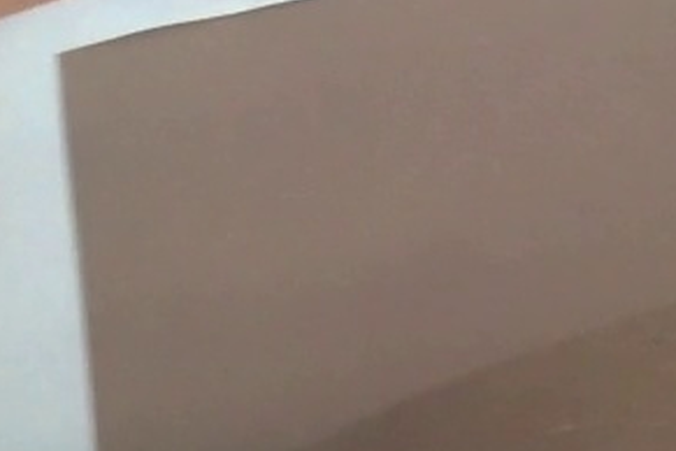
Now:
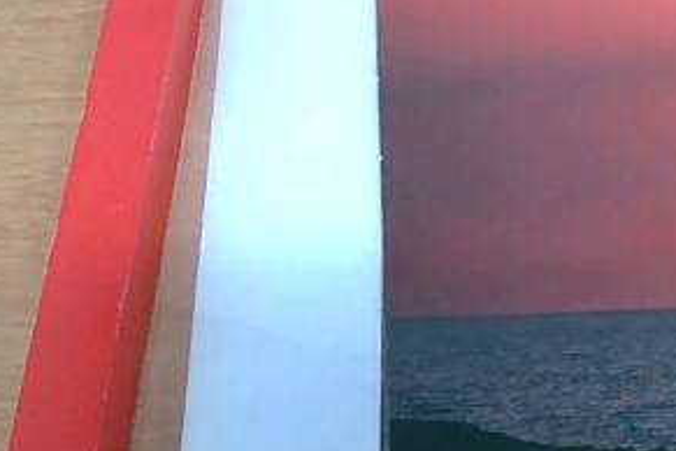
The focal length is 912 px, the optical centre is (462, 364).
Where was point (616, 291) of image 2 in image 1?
[308, 393]
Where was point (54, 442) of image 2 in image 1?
out of view
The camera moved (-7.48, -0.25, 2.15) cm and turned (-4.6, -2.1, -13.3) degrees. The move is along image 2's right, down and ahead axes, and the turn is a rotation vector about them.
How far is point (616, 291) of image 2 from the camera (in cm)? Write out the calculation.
Match in image 1: (308, 393)
Lens distortion: small
Without the rotation = (308, 393) rotated by (4.6, 2.1, 13.3) degrees = (348, 288)
Parallax in x = 348 - 616 = -268 px
Pixels from centre = 348 - 462 = -114 px
Depth = (focal length * move right - pixels from centre * move ahead) / parallax = (912 * (-7.48) - (-114) * 2.15) / (-268) = (-6821.76 - (-245.1)) / (-268) = -6576.66 / (-268) = 24.5 cm
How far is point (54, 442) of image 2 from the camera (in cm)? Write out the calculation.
Match in image 1: out of view, so can't triangulate
Depth: about 20.9 cm
